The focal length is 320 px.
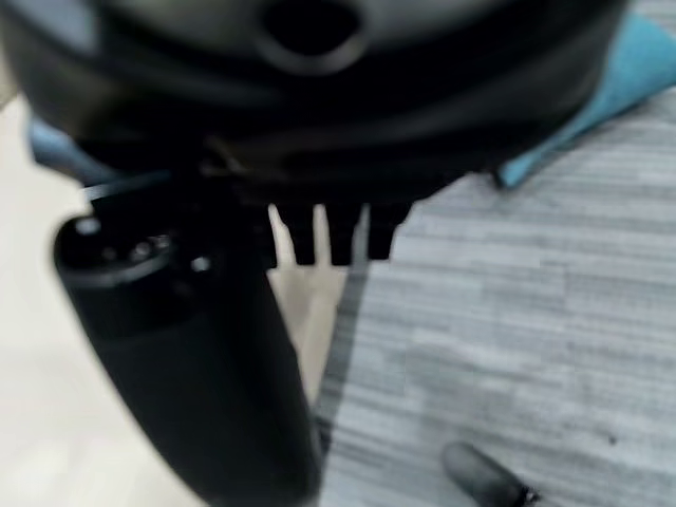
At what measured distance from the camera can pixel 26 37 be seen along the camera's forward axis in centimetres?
4.2

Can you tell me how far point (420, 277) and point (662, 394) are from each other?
43.8cm

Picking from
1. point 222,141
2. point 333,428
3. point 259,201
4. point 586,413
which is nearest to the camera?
point 222,141

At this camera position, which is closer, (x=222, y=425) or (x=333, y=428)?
(x=222, y=425)

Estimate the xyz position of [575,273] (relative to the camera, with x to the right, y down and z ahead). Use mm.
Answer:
(461, 17, 617)

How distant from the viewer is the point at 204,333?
67 mm

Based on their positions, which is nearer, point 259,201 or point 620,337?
point 259,201

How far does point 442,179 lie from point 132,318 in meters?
0.07

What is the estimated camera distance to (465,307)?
66.0 cm

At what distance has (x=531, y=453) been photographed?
53.1 centimetres

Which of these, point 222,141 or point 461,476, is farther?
point 461,476

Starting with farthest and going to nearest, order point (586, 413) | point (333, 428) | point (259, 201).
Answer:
point (333, 428)
point (586, 413)
point (259, 201)

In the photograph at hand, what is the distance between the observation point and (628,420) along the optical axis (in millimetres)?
507

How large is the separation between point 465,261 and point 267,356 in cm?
68.5

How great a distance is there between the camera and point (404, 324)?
68.8 cm

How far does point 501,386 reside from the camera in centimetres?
58.4

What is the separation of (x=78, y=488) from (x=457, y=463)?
548 mm

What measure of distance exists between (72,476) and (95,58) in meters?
0.33

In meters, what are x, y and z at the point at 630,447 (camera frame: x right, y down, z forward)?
(0.462, 0.289, 0.494)

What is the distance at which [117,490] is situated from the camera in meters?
0.24

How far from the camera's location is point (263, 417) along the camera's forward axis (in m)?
0.08

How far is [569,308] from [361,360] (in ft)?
1.35

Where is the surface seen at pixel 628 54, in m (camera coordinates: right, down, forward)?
(0.541, -0.389, 0.577)
